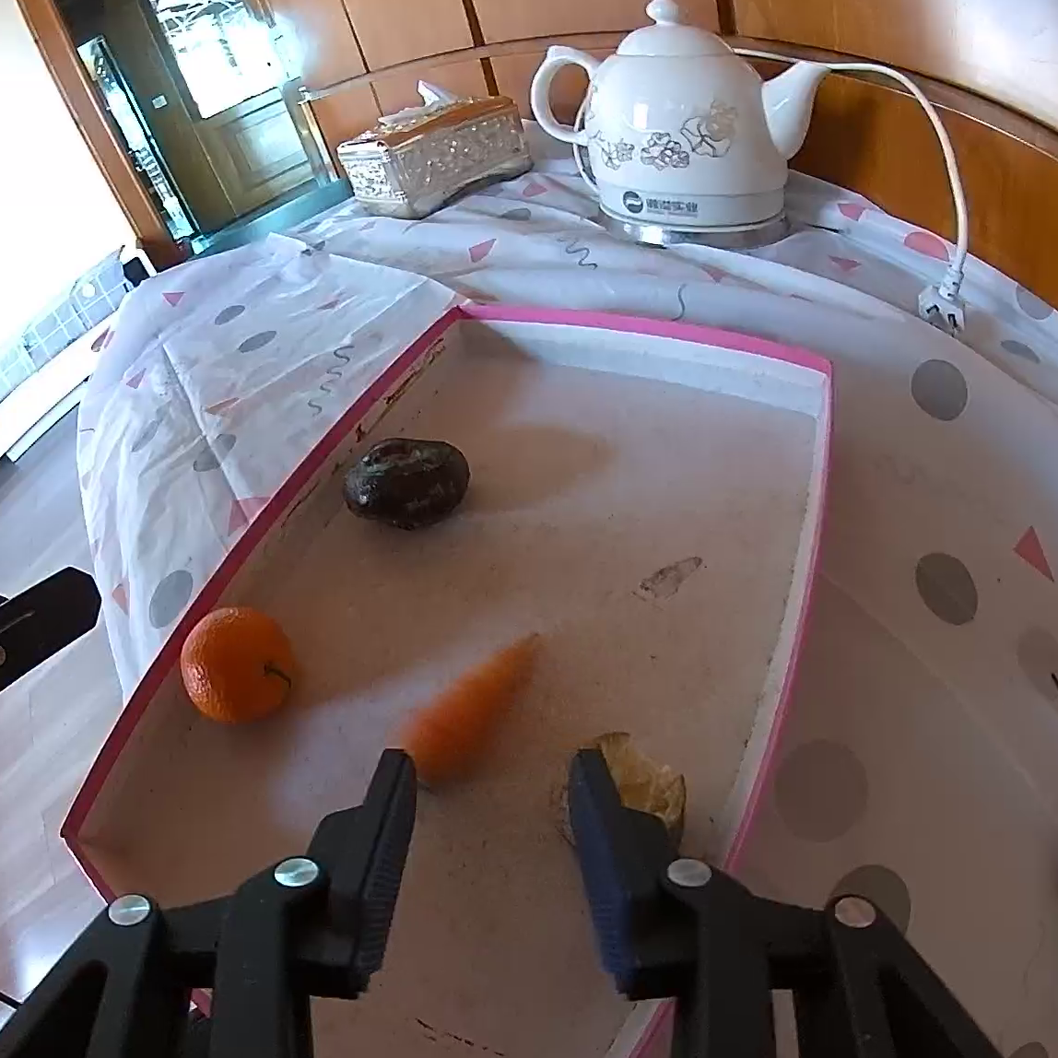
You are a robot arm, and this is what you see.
[request] If every pixel's y were replaced by height minus y, which side would the orange near (x=239, y=667) land on, left or right?
1: right
2: left
[reply] 2: left
[request] If my eyes are on the orange near (x=239, y=667) and I'm where the camera is, should I glance right or left to spot the carrot?
1: left
2: right
[reply] 2: right
[request] Rotate the picture 90 degrees clockwise. Does the carrot end up above or below the white kettle?
1: above
2: below
[reply] 1: above
[request] When painting this scene from back to front, would the carrot be painted before the white kettle?
1: no
2: yes
[reply] 1: no
[request] If the camera may only move in a straight line, which of the orange near (x=239, y=667) or the white kettle is the longer trip to bump?
1: the orange
2: the white kettle
[reply] 2: the white kettle
